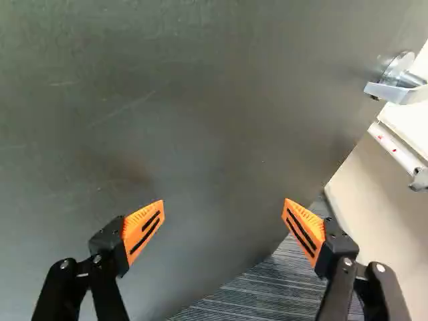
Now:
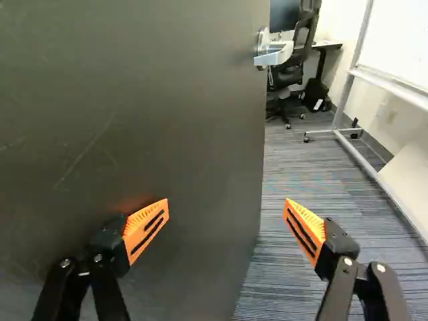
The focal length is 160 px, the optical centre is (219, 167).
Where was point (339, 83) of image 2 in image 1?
hidden
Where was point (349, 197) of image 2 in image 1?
hidden
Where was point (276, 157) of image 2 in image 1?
hidden
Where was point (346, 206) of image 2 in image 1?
hidden
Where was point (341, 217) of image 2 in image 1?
hidden
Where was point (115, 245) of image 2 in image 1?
on the gripper
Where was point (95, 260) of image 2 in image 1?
on the gripper
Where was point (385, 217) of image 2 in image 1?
[316, 201]
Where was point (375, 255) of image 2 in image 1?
hidden
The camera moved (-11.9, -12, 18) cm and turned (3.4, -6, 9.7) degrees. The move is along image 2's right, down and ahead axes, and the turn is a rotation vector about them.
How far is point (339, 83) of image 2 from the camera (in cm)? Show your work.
Same point in image 1: hidden, so can't triangulate
Depth ~ 198.6 cm
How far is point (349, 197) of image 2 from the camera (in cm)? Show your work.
Same point in image 1: hidden, so can't triangulate
Depth ~ 116.1 cm
